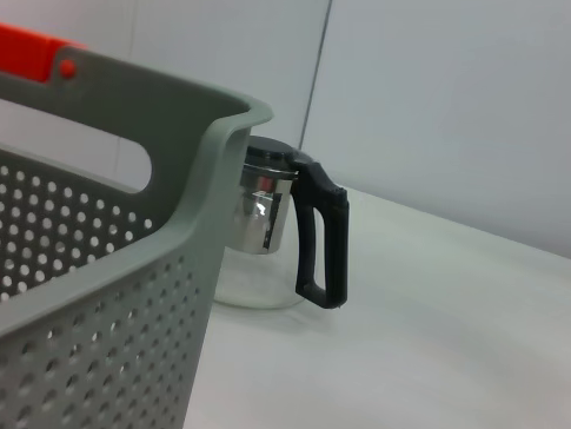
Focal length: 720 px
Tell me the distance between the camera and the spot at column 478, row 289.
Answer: 70.8 centimetres
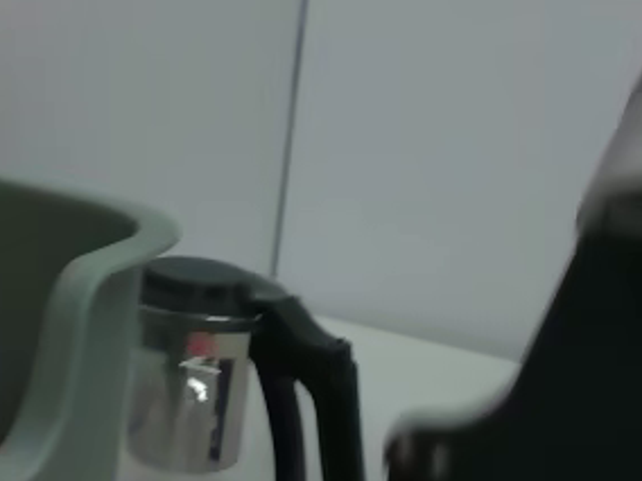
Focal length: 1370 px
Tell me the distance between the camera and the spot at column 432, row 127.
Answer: 95.9 centimetres
